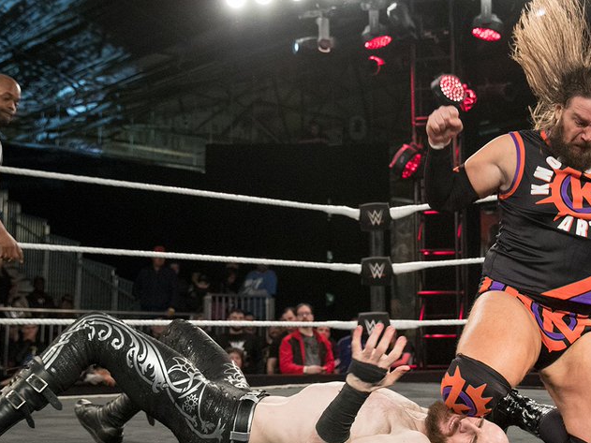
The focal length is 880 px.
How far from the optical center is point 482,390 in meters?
1.96

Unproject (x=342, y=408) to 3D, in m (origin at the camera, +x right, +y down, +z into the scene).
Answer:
(0.09, 0.35, 1.67)

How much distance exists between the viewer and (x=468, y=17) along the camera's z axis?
23.4ft

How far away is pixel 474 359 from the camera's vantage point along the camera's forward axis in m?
2.00

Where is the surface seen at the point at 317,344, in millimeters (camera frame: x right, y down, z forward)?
(152, 817, 5898)

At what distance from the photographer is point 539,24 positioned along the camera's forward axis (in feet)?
7.37

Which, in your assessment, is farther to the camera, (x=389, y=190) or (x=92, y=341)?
(x=389, y=190)

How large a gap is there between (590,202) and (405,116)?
10.2 metres

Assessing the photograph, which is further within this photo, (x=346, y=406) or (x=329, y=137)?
(x=329, y=137)

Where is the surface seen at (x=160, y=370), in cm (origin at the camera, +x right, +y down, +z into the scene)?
(-30, 33, 200)

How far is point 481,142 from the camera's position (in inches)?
423

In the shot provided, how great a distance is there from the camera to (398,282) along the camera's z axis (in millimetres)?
11426

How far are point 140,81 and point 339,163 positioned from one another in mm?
2907

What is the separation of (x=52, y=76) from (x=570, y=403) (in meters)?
9.53

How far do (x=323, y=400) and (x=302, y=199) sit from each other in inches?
315

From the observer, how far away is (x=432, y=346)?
7.13 metres

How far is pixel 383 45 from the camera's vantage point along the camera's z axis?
6830 mm

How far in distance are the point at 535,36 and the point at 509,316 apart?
2.40ft

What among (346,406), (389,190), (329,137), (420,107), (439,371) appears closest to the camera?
(346,406)

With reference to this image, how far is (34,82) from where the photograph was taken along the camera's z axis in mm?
10770

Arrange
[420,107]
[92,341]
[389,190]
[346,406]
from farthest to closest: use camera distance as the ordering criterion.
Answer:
[389,190] → [420,107] → [92,341] → [346,406]

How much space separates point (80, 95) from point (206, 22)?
8.25 ft

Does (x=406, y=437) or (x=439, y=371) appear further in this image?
(x=439, y=371)
